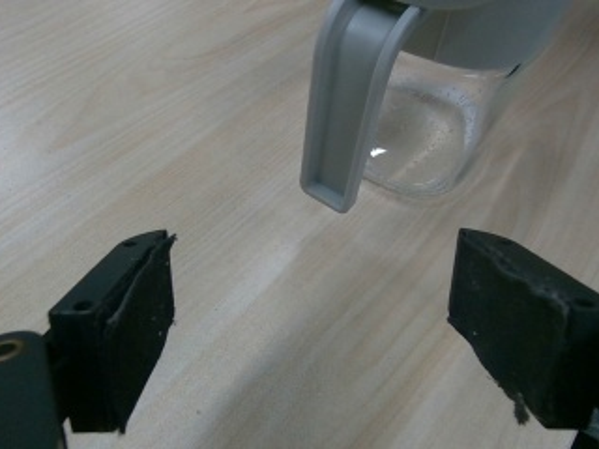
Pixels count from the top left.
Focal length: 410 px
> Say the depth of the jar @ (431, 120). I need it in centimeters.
About 21.5 cm from the camera.
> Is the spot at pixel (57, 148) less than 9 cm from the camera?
no
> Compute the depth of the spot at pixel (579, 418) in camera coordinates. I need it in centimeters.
The camera is 7.2 cm from the spot at pixel (579, 418).
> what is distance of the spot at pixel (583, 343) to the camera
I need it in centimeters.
Maybe 6.9 cm.
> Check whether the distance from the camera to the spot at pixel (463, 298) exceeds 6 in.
no
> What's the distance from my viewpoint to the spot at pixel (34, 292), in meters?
Looks like 0.155 m.
